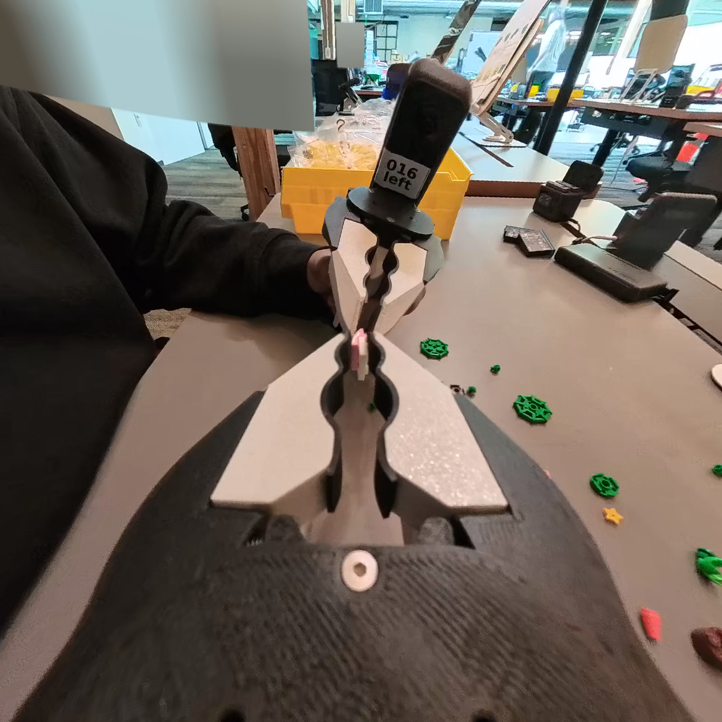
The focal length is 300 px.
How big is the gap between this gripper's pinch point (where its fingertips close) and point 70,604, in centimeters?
21.2

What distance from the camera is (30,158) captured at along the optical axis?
216mm

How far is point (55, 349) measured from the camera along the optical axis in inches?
8.49

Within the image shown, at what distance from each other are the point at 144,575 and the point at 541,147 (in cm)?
183.2

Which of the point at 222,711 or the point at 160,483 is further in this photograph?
the point at 160,483

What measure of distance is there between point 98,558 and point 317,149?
24.88 inches

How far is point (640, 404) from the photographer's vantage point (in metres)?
0.268

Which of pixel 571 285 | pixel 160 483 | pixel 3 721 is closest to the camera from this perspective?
pixel 160 483

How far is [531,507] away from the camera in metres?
0.063

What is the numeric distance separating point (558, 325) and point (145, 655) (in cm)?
41.1

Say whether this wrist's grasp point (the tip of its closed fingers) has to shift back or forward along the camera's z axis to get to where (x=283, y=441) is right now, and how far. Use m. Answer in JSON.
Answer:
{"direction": "back", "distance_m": 0.075}

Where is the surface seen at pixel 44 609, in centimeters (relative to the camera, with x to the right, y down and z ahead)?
(-16.7, 13.1, 16.0)

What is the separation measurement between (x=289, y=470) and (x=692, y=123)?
2.580 meters

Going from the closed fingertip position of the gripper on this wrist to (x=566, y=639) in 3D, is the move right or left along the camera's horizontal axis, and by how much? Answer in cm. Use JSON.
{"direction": "right", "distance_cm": 2.9}

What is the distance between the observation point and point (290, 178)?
1.497ft

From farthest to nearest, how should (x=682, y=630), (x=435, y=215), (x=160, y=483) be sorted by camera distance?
(x=435, y=215) > (x=682, y=630) > (x=160, y=483)

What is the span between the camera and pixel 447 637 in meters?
0.043

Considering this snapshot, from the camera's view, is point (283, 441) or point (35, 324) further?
point (35, 324)

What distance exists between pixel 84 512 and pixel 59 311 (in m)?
0.143

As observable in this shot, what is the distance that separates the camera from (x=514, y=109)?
12.531 ft

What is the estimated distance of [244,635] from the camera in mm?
43

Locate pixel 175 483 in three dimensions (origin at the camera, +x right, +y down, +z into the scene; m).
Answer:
(-0.041, 0.027, 0.067)

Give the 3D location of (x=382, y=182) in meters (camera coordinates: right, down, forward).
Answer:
(0.018, -0.146, 0.248)

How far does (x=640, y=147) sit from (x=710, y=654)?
5.428 metres

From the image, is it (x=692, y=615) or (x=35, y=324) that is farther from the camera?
(x=35, y=324)

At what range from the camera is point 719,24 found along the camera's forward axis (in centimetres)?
347.7

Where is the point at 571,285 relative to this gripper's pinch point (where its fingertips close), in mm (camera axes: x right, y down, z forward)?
(289, -89, 264)
